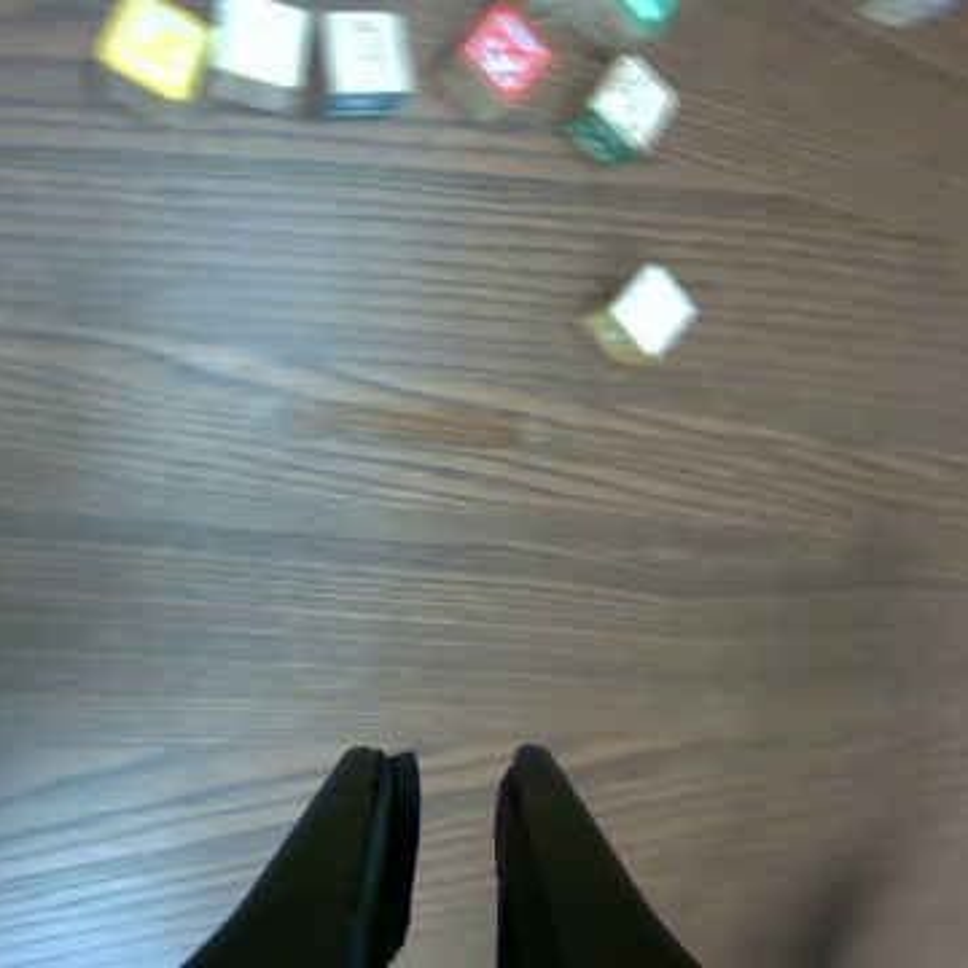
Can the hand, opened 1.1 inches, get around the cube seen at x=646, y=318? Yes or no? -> No
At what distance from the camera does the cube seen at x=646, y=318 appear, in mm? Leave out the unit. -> 387
